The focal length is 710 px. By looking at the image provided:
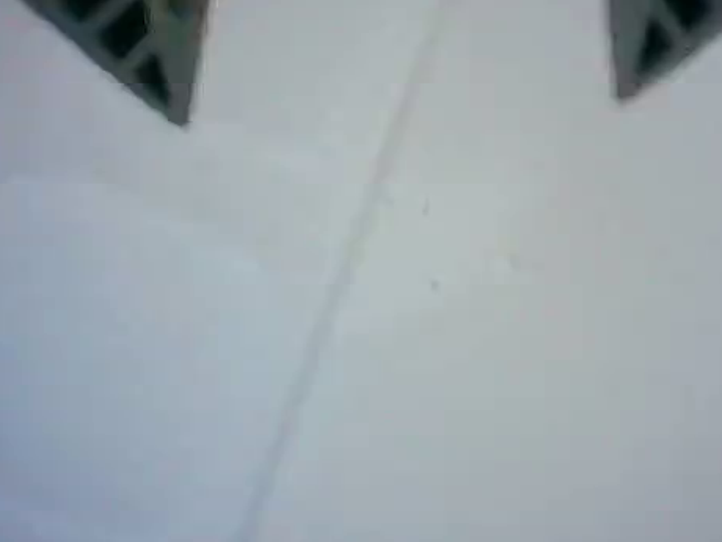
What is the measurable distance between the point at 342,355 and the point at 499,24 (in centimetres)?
13.2

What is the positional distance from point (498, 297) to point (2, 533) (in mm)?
204

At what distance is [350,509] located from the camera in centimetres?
26.6

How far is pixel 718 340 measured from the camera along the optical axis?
25.6cm

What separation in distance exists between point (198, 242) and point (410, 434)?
0.343ft

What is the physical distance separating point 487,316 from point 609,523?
0.087m

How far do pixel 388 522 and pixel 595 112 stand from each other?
0.546ft

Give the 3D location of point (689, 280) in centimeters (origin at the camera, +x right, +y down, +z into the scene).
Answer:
(11.8, 0.3, 25.4)

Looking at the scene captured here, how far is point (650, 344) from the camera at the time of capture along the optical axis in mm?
257

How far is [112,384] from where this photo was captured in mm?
265

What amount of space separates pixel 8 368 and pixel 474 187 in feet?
0.603

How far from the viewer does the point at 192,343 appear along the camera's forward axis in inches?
10.37

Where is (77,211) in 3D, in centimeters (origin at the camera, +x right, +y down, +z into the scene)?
(-10.4, -2.2, 26.1)

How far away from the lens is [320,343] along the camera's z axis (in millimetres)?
262

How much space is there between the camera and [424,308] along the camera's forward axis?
0.259 metres

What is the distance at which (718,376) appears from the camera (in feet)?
0.842

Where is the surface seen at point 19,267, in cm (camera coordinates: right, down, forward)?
(-12.5, -0.1, 26.3)

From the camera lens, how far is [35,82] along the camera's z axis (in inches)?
10.15
